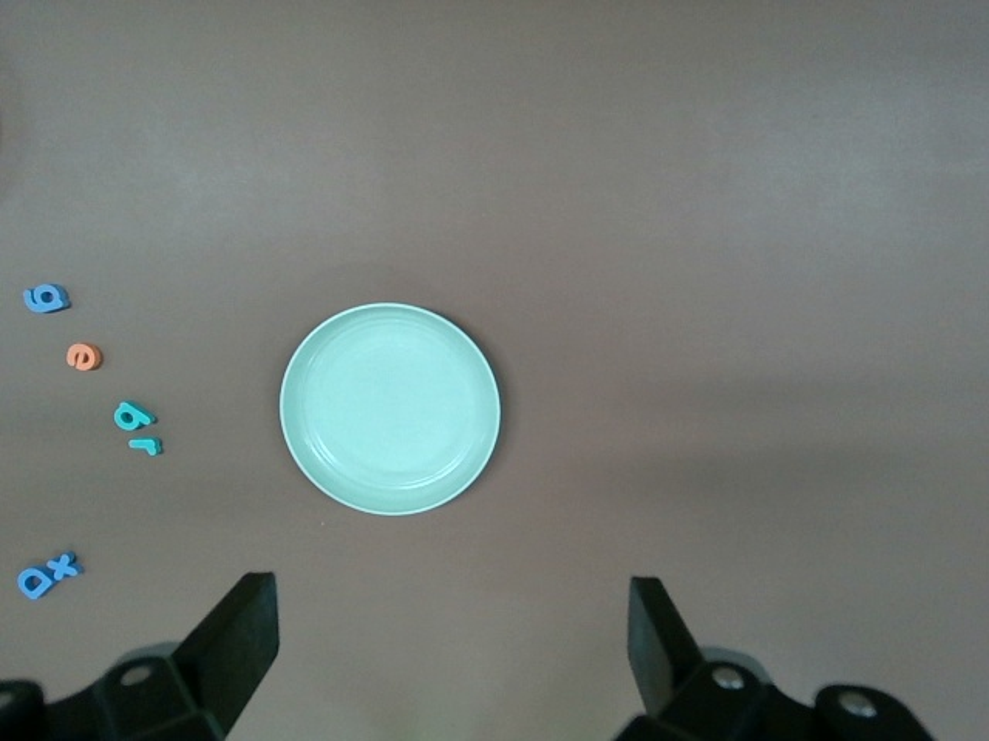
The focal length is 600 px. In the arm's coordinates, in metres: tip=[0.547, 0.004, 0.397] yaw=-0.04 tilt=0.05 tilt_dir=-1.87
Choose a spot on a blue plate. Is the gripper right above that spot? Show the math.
Blue plate: at (390, 392)
Spot straight below the gripper: (487, 370)
Offset right in the image ~ -0.092 m
Offset up in the image ~ -0.024 m
Image right, in the arm's axes = (cos(yaw), sin(yaw)) = (cos(-0.04), sin(-0.04)) = (0.999, -0.040)
Image up, in the arm's axes = (-sin(yaw), cos(yaw)) = (0.040, 0.999)
Move = offset right * image right + offset up * image up = -0.092 * (0.999, -0.040) + (-0.024) * (0.040, 0.999) = (-0.093, -0.020) m
Goal = tip + move = (0.547, 0.004) + (-0.093, -0.020) = (0.454, -0.016) m
Length of the move = sqrt((-0.093)**2 + (-0.020)**2) = 0.095 m
Lined up (within 0.02 m)? 0.095 >= 0.02, so no
